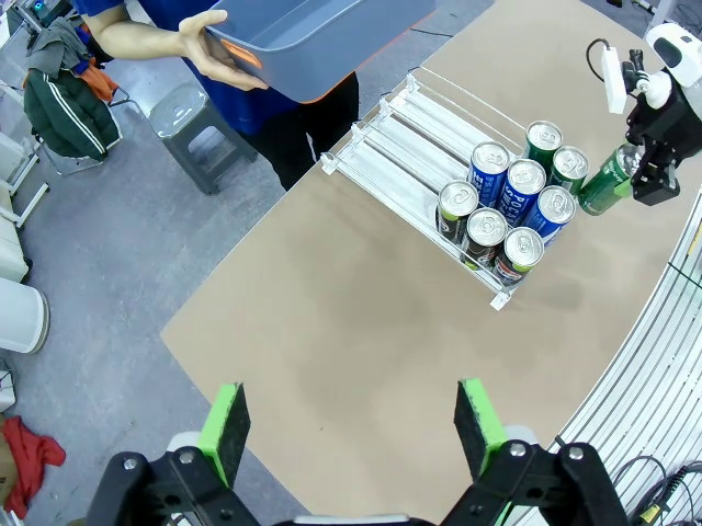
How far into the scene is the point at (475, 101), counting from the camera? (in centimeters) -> Approximately 66.0 centimeters.
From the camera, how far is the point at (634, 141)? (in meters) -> Approximately 0.385 meters.
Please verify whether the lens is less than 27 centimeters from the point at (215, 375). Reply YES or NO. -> NO.
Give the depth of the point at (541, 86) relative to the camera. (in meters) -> Approximately 0.645 meters.
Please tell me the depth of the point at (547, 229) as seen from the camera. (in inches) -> Approximately 18.4 inches.
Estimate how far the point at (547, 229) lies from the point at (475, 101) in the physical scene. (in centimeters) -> Approximately 32.2 centimeters.
